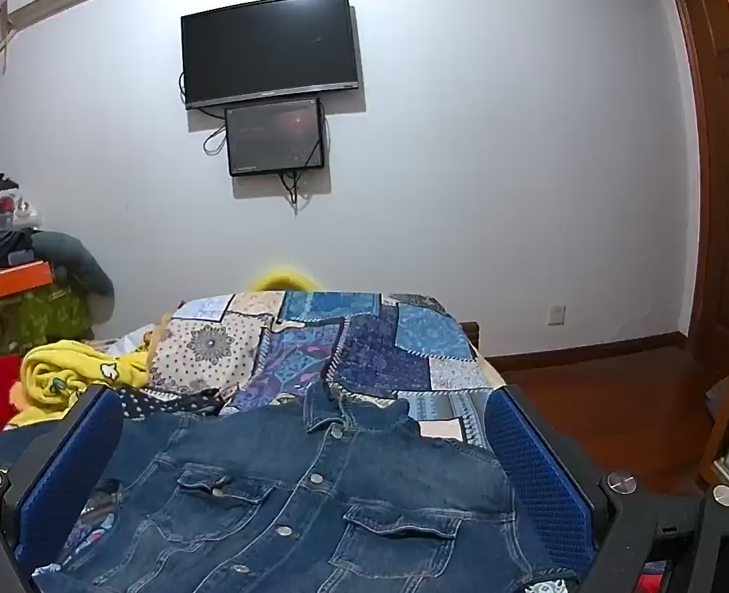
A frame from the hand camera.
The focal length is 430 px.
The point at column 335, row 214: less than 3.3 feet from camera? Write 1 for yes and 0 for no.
0
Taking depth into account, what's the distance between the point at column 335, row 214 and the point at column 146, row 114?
3.2 feet.
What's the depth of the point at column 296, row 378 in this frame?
2.8 feet.
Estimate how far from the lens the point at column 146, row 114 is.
5.3 feet.
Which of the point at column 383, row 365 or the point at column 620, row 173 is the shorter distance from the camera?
The point at column 383, row 365.
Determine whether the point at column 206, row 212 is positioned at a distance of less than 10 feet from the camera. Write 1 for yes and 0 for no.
1
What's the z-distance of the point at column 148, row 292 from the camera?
6.1 feet.
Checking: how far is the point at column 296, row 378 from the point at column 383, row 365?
0.6 feet.
